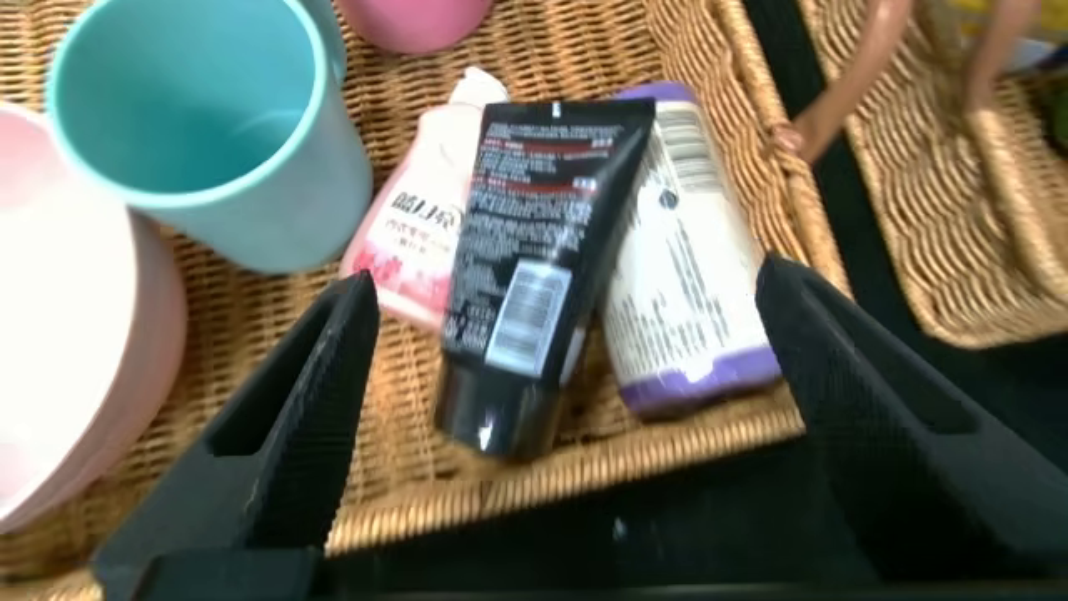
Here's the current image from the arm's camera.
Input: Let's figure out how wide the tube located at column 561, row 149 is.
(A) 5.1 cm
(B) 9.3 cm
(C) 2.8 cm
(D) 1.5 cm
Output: A
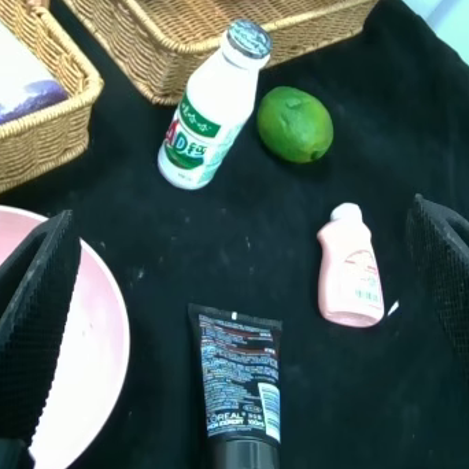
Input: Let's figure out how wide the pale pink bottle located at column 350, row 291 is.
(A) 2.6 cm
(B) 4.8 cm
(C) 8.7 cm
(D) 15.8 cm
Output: B
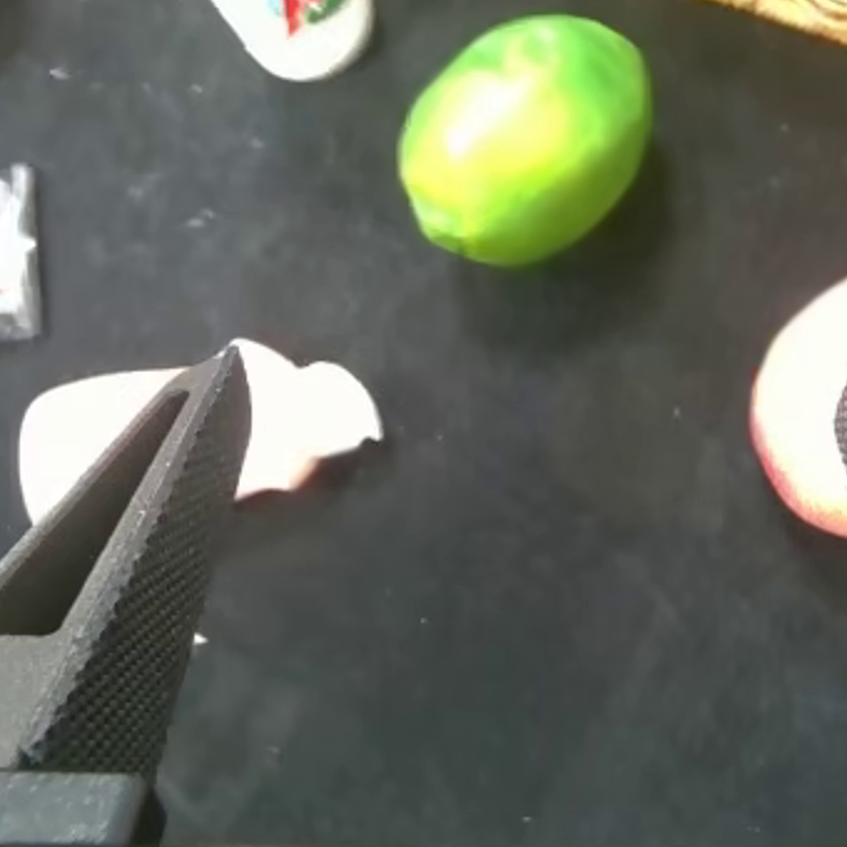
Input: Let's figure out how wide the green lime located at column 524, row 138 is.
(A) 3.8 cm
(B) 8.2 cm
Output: B
